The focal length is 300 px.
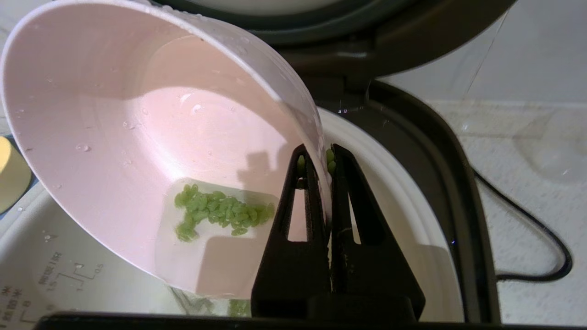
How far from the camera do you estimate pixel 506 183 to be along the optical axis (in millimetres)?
338

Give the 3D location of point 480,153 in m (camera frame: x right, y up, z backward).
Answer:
(0.233, 0.014, -0.365)

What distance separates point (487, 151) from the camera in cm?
36.5

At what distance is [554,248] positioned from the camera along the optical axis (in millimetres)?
293

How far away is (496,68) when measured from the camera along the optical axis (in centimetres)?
30.7

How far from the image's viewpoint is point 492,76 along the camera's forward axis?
31.4 cm

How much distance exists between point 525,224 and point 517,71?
0.16m

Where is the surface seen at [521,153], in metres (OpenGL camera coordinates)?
(0.278, 0.014, -0.356)

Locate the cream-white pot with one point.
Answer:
(403, 201)

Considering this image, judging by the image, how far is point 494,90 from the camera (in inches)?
12.89

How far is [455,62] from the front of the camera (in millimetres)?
312

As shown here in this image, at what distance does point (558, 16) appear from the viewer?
10.26 inches

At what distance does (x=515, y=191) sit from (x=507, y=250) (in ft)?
0.25

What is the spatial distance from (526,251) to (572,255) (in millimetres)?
40

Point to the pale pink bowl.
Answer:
[138,151]

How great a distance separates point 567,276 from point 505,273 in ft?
0.18
